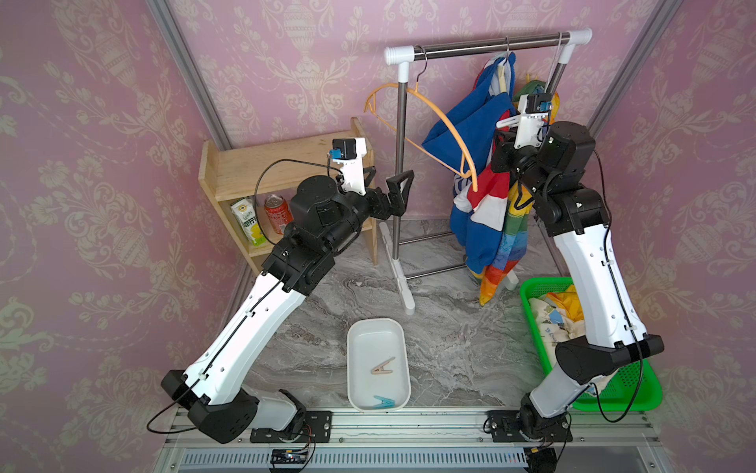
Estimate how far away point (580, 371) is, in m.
0.473
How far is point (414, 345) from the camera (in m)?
0.891
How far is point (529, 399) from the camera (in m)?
0.662
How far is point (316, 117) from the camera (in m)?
0.930
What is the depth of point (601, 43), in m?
0.765
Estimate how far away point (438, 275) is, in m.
1.044
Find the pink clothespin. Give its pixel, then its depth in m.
(379, 369), 0.838 m
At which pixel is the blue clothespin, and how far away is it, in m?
(384, 403), 0.788 m
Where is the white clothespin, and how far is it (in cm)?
(358, 367), 85.2 cm
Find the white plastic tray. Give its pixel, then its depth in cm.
(378, 363), 85.2 cm
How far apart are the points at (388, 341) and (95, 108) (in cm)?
85.8
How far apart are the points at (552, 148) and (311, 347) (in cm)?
79.9
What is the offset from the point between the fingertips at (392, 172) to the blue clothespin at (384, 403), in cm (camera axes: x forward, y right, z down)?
21.9, -1.5, 56.8
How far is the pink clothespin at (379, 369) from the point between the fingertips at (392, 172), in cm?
56.7
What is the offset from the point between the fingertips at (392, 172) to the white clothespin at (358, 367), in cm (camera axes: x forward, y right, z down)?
28.2, -9.2, 49.7
